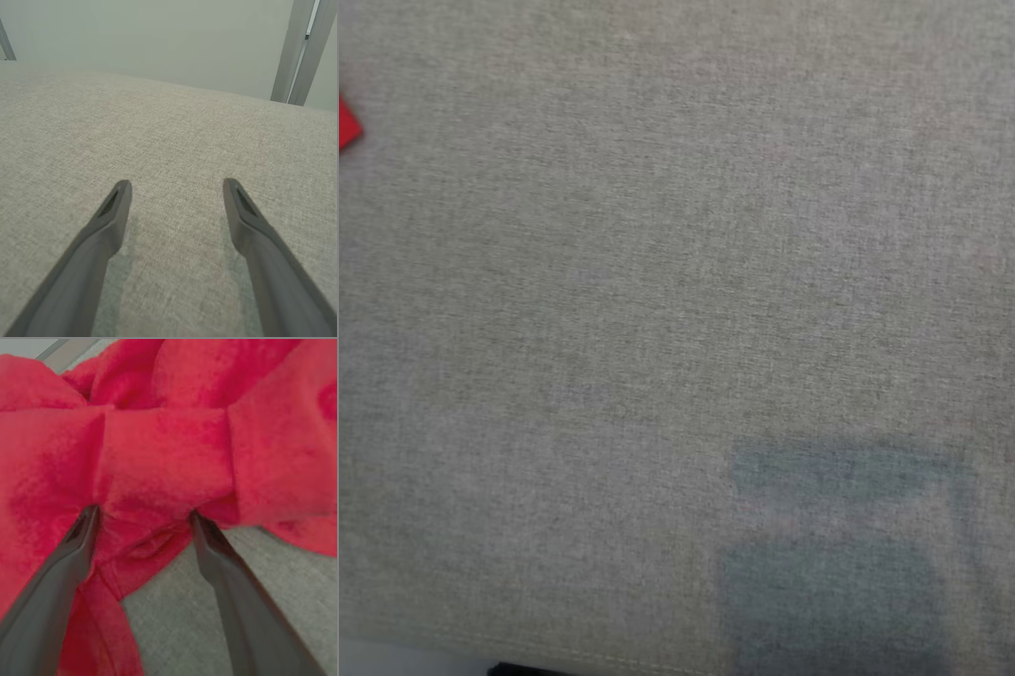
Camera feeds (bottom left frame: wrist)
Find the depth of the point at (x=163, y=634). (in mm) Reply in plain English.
It's roughly 92 mm from the lens.
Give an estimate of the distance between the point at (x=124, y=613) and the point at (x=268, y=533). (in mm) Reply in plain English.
That's roughly 68 mm.
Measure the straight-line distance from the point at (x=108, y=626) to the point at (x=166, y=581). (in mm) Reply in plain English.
Best guess: 29 mm.
